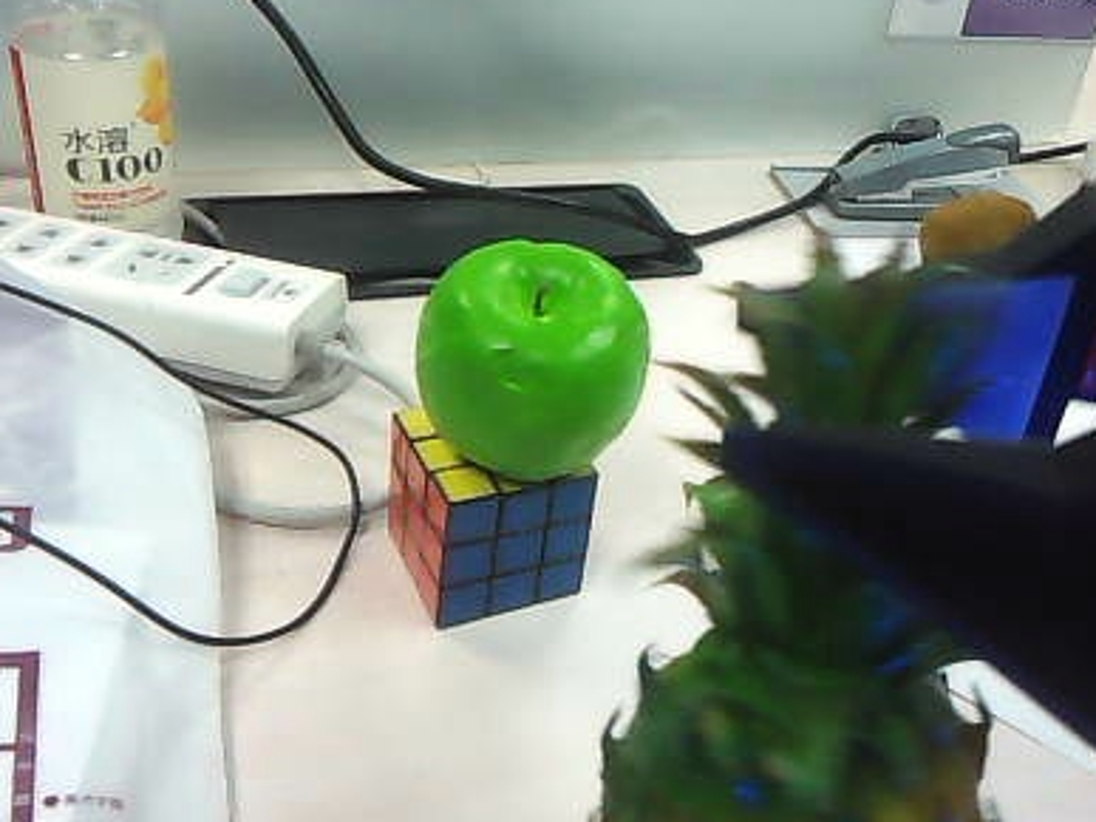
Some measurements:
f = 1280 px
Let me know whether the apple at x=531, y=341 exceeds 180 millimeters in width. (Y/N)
N

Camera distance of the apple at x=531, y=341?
From where the picture was taken, the apple at x=531, y=341 is about 0.41 meters away.

